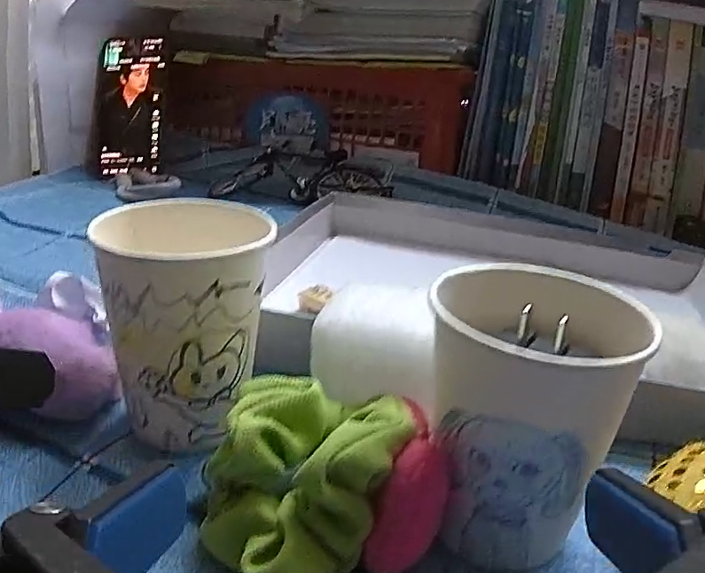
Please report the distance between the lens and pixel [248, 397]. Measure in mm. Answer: Roughly 220 millimeters from the viewpoint.
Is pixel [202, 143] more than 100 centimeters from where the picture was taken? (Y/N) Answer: N.
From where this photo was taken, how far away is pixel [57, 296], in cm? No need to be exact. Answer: Maybe 32 centimeters.
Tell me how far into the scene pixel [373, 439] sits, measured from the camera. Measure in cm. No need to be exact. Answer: I'd estimate 20 centimeters.
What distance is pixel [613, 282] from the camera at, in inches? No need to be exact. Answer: 19 inches, roughly.
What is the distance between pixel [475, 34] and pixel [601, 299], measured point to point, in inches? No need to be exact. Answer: They're about 18 inches apart.
